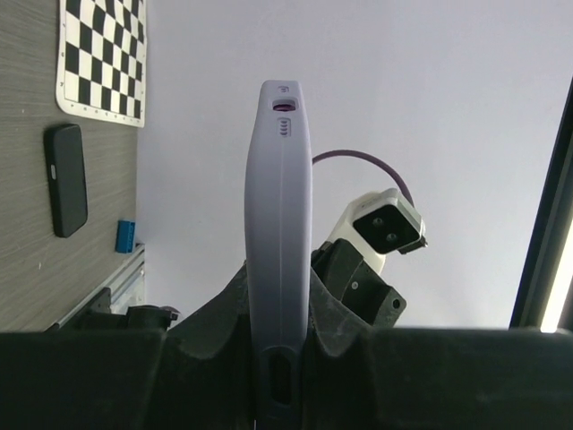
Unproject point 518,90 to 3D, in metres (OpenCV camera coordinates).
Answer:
(0.511, -0.273, 0.848)

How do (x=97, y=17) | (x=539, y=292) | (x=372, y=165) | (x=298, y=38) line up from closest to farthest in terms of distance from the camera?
(x=97, y=17) → (x=298, y=38) → (x=372, y=165) → (x=539, y=292)

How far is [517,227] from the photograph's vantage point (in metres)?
0.921

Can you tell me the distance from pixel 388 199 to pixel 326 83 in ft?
1.965

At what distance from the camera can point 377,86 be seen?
839mm

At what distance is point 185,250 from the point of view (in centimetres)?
91.7

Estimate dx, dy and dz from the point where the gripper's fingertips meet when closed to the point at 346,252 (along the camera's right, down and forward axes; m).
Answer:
(0.049, 0.008, 0.133)

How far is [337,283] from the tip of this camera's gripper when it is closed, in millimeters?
133

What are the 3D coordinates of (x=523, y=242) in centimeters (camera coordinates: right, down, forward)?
(57.1, 6.6, 93.1)

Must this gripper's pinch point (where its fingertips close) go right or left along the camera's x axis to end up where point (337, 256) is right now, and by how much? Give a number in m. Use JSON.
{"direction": "right", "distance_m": 0.042}

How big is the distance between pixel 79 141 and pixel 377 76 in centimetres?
60.3

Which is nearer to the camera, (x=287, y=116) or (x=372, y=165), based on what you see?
(x=287, y=116)

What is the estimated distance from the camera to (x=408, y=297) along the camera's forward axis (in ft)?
3.143

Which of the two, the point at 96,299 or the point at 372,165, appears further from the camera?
the point at 372,165

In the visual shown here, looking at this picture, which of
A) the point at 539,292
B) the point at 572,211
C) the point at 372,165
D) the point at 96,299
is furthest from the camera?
the point at 539,292

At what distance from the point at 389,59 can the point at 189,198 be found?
53.5 centimetres

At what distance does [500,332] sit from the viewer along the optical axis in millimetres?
34

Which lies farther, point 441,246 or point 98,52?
point 441,246

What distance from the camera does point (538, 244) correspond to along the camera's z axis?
261.6 centimetres

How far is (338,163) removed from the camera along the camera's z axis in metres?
0.876

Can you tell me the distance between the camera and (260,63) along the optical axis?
2.700 feet

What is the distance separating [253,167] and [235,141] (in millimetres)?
805

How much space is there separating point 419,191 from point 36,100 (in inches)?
29.68

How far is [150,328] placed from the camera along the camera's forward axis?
592 mm

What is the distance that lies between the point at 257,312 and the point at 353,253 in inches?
8.43

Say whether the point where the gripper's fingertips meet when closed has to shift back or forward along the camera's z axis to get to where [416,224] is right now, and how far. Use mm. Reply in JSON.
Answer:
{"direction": "forward", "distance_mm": 153}

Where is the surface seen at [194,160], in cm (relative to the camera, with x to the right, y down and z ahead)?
(-20.6, -12.2, 86.7)
